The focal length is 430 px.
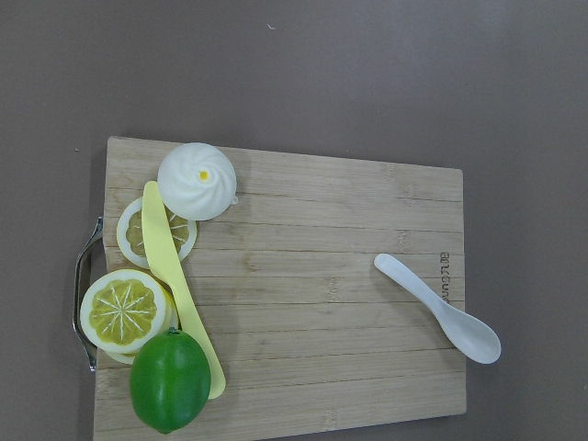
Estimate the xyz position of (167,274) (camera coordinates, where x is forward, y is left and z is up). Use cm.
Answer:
(32.9, 9.8, -3.9)

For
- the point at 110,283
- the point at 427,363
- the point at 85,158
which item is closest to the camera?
the point at 110,283

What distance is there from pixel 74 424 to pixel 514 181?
47.9cm

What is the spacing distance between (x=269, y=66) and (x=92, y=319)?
0.862 feet

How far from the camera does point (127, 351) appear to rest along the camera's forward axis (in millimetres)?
310

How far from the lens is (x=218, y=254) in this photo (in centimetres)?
35.3

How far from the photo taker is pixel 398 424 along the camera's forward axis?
1.312ft

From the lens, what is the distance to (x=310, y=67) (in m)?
0.41

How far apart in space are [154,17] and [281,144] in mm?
154

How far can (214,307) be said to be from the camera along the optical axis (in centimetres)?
34.9

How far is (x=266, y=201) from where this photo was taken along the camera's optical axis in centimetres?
37.1

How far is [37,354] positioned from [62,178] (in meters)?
0.13

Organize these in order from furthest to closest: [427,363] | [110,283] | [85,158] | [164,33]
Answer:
[427,363]
[164,33]
[85,158]
[110,283]

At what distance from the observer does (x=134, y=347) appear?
311 millimetres

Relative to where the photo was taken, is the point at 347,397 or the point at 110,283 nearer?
the point at 110,283

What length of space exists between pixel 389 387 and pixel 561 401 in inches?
8.64

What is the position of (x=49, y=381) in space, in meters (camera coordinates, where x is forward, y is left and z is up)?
(0.318, 0.183, -0.119)

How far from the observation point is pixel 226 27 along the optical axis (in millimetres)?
388

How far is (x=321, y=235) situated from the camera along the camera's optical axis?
38.4cm

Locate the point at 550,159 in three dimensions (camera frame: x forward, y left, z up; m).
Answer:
(0.490, -0.295, 0.073)

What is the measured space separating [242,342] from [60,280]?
0.15m

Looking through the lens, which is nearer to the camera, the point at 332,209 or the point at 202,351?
the point at 202,351

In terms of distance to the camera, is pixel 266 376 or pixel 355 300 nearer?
pixel 266 376
